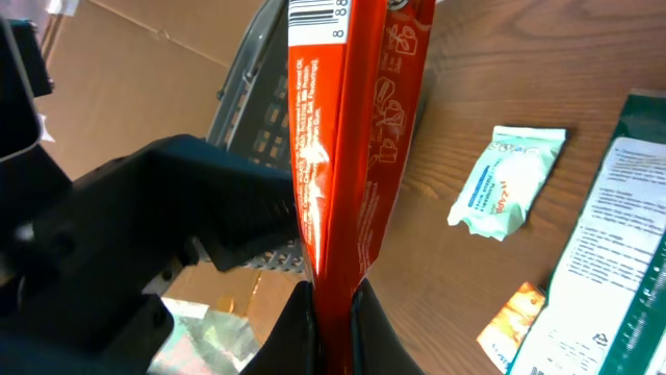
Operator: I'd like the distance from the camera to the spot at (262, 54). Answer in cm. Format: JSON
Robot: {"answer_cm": 39.2}
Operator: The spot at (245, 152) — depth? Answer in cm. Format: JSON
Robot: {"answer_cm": 40.7}
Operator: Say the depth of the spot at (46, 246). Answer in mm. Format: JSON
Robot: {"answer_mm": 101}
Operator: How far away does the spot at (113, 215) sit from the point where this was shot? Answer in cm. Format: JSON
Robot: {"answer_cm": 12.2}
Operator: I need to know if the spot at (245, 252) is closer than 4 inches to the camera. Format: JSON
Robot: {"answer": false}
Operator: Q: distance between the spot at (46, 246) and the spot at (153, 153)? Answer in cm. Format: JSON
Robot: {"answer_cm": 5.1}
